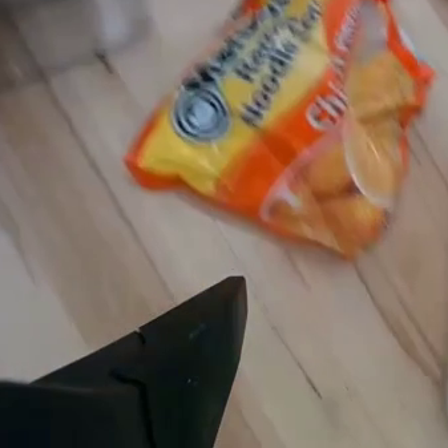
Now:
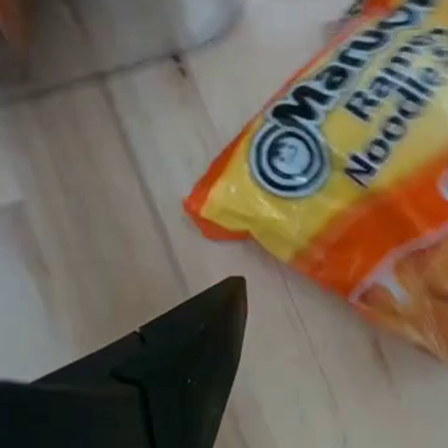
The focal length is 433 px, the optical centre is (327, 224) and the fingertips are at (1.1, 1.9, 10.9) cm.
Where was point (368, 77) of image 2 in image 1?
[248, 52]
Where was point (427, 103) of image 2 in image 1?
[290, 65]
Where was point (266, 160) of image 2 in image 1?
[184, 118]
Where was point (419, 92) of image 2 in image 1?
[284, 58]
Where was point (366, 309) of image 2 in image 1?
[275, 223]
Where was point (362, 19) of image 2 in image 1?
[241, 20]
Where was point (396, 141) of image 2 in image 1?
[273, 92]
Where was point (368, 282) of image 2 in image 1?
[271, 198]
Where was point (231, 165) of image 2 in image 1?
[158, 126]
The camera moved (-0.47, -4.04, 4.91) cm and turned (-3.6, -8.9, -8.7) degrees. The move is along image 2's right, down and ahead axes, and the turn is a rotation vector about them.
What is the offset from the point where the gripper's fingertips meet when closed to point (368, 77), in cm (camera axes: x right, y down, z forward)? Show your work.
Same point in image 1: (248, 52)
Lens distortion: small
Corrected for the turn = (248, 52) rotated by (3.6, 8.9, 8.7) degrees = (344, 17)
Parallax in y = 17 - 77 = -60 px
Pixels from centre = 17 - 224 = -207 px
Depth = (focal length * move down - pixels from centre * move ahead) / parallax = (433 * (-4.04) - (-207) * 4.91) / (-60) = (-1749.32 - (-1016.37)) / (-60) = -732.95 / (-60) = 12.2 cm
Right of the camera = (x - centre x) * depth / focal length = (368 - 327) * 12.2 / 433 = 1.2 cm
Down from the camera = (y - centre y) * depth / focal length = (77 - 224) * 12.2 / 433 = -4.1 cm
Offset = (right, down, depth) - fingertips = (1.2, -4.1, 12.2) - (1.1, 1.9, 10.9) = (0.1, -6.0, 1.3) cm
Between the fingers? no
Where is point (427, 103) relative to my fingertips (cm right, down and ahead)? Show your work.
Same point in image 1: (290, 65)
Lens distortion: small
Corrected for the turn = (290, 65) rotated by (3.6, 8.9, 8.7) degrees = (384, 34)
Parallax in y = 34 - 103 = -69 px
Pixels from centre = 34 - 224 = -190 px
Depth = (focal length * move down - pixels from centre * move ahead) / parallax = (433 * (-4.04) - (-190) * 4.91) / (-69) = (-1749.32 - (-932.9)) / (-69) = -816.42 / (-69) = 11.8 cm
Right of the camera = (x - centre x) * depth / focal length = (427 - 327) * 11.8 / 433 = 2.7 cm
Down from the camera = (y - centre y) * depth / focal length = (103 - 224) * 11.8 / 433 = -3.3 cm
Offset = (right, down, depth) - fingertips = (2.7, -3.3, 11.8) - (1.1, 1.9, 10.9) = (1.6, -5.2, 0.9) cm
Between the fingers? no
